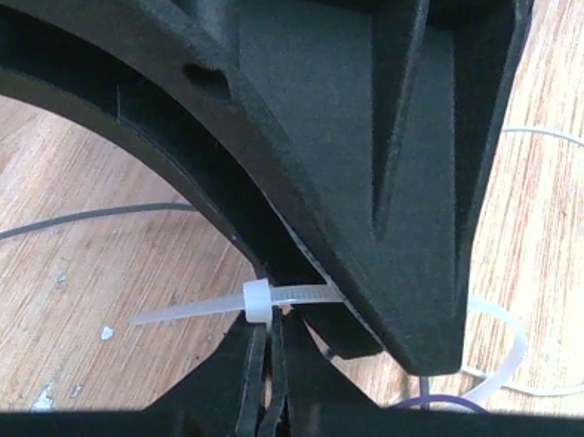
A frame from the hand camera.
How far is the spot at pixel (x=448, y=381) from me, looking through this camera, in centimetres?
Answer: about 17.7 centimetres
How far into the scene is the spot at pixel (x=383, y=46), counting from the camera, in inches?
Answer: about 4.4 inches
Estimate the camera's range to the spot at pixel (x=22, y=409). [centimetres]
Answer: about 20.2 centimetres
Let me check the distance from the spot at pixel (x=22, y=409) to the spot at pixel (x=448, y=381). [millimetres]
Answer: about 150 millimetres
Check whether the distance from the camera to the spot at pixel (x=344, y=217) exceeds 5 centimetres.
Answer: yes
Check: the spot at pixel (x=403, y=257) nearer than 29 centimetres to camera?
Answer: yes
